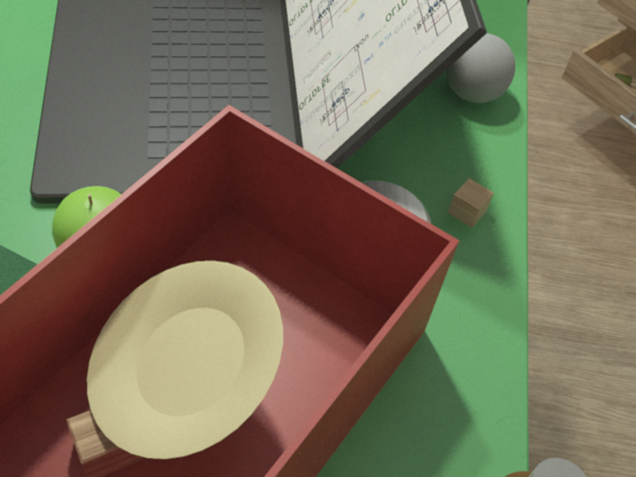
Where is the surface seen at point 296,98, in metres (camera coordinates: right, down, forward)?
(-0.020, -0.131, 0.759)

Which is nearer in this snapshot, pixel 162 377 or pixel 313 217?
pixel 162 377

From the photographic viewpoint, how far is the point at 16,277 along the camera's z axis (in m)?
0.603

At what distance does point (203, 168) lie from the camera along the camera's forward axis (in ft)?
2.009

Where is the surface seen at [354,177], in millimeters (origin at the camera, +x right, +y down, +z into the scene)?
(34, -55, 731)

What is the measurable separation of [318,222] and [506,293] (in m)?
0.172

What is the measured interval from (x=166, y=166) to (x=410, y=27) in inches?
9.03

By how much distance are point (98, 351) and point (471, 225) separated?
13.21 inches

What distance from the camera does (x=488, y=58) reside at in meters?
0.753

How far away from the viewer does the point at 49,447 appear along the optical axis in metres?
0.554

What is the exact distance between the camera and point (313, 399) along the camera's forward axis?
1.945 feet

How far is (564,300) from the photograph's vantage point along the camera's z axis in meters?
1.684

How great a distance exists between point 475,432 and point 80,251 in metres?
0.309

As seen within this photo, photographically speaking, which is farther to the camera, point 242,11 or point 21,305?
point 242,11

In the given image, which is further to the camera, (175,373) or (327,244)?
(327,244)

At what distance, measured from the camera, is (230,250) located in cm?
66.6

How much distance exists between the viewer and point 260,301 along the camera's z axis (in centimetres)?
53.6

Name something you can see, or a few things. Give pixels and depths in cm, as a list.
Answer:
- laptop (238, 58): 79.6 cm
- block (470, 203): 69.1 cm
